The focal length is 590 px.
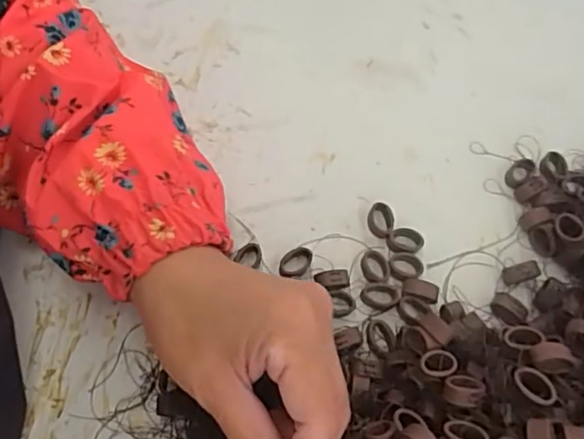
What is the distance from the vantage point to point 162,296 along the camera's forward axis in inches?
10.31

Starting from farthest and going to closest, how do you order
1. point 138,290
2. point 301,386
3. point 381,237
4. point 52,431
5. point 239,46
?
point 239,46 > point 381,237 > point 52,431 > point 138,290 > point 301,386

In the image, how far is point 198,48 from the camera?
1.355 feet

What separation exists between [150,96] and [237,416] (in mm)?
169

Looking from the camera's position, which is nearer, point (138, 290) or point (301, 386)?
point (301, 386)

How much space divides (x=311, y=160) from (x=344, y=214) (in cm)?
4.3

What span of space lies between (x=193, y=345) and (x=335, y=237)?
5.74 inches

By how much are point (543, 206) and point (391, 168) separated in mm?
97

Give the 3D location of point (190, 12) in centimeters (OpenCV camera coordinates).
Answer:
(-7.3, -14.9, 42.1)

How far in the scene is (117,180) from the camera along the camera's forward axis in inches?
10.94

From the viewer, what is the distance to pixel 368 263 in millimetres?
366

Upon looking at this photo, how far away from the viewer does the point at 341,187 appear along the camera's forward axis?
15.18 inches

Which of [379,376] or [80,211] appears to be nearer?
[80,211]

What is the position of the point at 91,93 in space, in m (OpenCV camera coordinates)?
(-0.101, -0.063, 0.294)

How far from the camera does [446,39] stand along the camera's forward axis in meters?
0.440

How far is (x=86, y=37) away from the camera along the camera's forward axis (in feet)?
1.039

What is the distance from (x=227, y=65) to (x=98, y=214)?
178mm

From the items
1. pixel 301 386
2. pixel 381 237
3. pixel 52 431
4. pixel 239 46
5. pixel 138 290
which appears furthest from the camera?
pixel 239 46

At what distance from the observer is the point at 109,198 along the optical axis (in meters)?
0.276

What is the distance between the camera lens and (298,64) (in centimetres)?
42.0

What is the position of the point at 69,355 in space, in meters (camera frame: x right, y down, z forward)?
(-0.124, 0.075, 0.327)

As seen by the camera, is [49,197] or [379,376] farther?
[379,376]

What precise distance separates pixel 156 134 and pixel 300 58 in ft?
0.534
